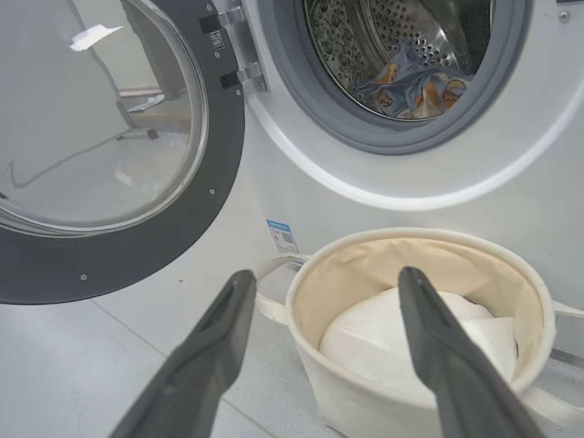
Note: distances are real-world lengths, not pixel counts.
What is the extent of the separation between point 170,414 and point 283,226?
2.364ft

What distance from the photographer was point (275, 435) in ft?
1.786

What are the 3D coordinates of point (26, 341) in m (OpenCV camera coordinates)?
(-0.666, 0.309, 0.950)

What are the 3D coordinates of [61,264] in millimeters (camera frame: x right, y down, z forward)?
(-278, 55, 462)

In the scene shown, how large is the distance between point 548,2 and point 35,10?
0.495 metres

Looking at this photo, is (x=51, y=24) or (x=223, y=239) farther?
(x=223, y=239)

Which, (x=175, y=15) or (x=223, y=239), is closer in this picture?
(x=175, y=15)

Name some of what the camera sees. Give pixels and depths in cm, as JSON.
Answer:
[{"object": "light blue bear-print clothes", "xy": [410, 85], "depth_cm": 54.2}]

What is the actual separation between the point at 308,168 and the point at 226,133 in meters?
0.144

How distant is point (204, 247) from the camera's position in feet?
3.550

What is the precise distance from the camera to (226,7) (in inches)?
20.99

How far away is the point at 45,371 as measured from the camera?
32.82 inches

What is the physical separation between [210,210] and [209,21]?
265mm

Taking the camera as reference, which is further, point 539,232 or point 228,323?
point 539,232

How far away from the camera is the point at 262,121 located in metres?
0.623

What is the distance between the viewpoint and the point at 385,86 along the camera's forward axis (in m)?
0.559

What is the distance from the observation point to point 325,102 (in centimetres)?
55.4

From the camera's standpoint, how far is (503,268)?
1.423ft
